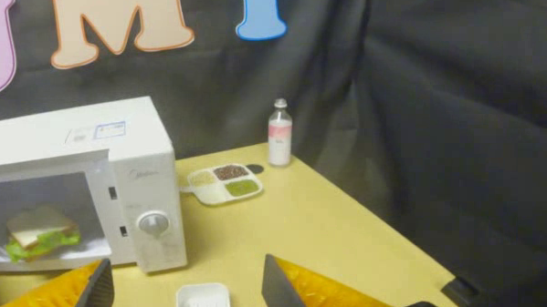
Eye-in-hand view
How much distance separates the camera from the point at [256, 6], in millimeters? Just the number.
687
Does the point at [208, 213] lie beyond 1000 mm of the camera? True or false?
False
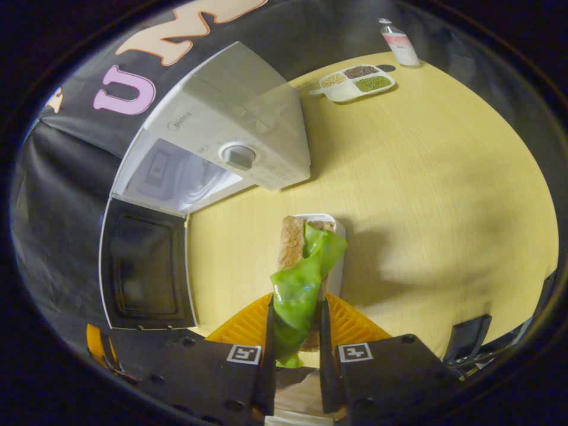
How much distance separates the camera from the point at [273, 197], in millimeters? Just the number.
343
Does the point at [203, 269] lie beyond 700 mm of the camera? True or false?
False
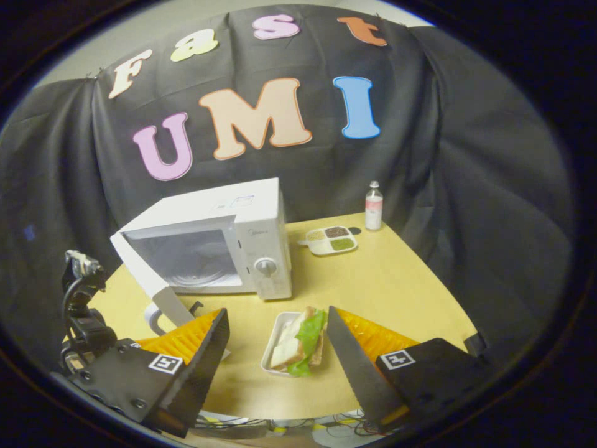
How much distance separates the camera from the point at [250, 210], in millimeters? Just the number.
366
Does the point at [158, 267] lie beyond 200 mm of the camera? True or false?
True
